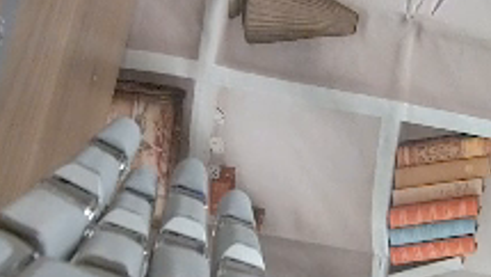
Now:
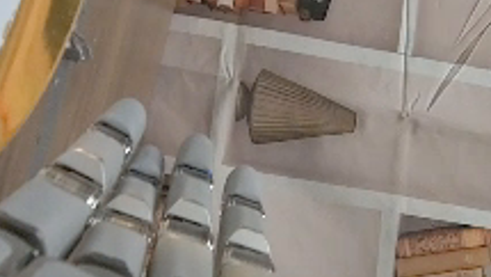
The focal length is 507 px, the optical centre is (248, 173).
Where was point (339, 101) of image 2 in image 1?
[340, 1]
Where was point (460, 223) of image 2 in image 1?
[461, 131]
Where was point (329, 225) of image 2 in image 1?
[327, 131]
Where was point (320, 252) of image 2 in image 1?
[317, 159]
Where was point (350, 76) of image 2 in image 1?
out of view
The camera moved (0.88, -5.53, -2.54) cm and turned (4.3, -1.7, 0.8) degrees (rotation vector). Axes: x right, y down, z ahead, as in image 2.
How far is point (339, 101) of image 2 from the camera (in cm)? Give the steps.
Match in image 1: (340, 1)
Lens distortion: small, but non-square pixels can throw off triangulation
Estimated depth ≈ 57.7 cm
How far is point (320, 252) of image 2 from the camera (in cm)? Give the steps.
Match in image 1: (317, 159)
Lens distortion: small, but non-square pixels can throw off triangulation
Estimated depth ≈ 55.9 cm
